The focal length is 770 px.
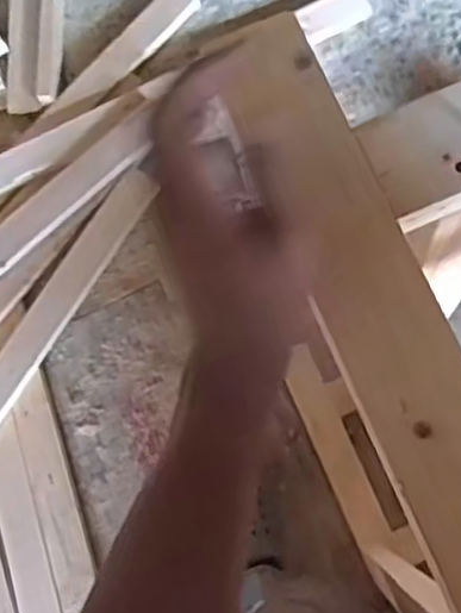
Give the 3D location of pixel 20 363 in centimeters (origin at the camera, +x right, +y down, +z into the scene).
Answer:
(-38.2, 10.4, 145.3)

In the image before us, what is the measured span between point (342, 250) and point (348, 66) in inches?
49.93

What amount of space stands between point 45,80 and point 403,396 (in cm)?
136.4

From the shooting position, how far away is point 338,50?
159.7cm

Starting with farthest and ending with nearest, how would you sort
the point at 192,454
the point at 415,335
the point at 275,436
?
the point at 275,436, the point at 415,335, the point at 192,454

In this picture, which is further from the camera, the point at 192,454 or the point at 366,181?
the point at 366,181

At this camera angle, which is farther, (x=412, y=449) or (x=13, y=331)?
(x=13, y=331)

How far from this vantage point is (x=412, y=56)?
156.3cm

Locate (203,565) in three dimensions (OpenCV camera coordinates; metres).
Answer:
(-0.012, 0.120, 0.362)

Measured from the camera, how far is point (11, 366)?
1454 millimetres

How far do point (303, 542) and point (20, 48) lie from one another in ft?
3.641

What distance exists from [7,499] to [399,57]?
3.757 ft

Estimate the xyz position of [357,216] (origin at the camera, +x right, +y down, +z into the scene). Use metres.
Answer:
(0.072, -0.051, 0.427)

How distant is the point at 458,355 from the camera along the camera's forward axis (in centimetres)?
40.7

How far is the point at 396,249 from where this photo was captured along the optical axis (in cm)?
42.4

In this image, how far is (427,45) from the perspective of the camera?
1.565m

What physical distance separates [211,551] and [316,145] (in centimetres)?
22.9

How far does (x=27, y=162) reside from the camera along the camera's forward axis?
150.4cm

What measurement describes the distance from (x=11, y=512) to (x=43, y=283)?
16.33 inches

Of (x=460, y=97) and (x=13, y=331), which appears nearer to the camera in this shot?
(x=460, y=97)

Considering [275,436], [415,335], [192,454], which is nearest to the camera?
[192,454]

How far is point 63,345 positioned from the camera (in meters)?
1.477

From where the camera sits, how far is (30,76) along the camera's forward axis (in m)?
1.577
